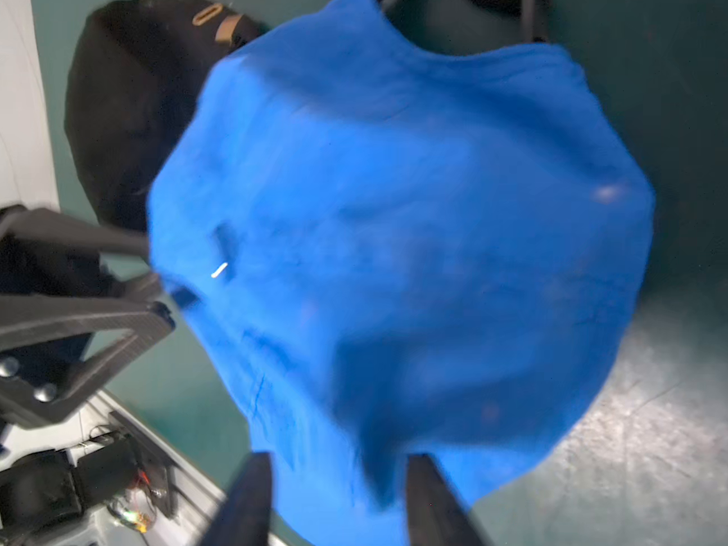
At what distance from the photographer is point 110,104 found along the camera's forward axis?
0.794ft

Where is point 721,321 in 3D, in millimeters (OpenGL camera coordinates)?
(115, -15, -133)

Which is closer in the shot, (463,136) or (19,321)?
(463,136)

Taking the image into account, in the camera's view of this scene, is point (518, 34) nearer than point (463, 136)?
No

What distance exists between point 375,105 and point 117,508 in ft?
1.92

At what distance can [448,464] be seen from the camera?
10.7cm

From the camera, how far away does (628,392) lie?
0.494 ft

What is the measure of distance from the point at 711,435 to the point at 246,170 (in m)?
0.18

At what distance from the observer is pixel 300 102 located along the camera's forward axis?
0.383 ft

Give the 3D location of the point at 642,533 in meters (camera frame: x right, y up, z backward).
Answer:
(0.103, -0.091, -0.154)

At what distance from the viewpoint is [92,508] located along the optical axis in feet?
1.37

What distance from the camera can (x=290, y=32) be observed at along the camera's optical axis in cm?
13.1

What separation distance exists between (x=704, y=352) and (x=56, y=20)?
76.3 centimetres

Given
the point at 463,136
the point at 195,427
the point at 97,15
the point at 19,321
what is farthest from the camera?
the point at 195,427

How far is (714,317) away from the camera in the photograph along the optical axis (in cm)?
13.4

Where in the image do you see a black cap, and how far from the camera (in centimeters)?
(130, 106), 24.3 centimeters

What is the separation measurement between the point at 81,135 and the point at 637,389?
0.34 metres

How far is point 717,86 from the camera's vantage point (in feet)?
0.41
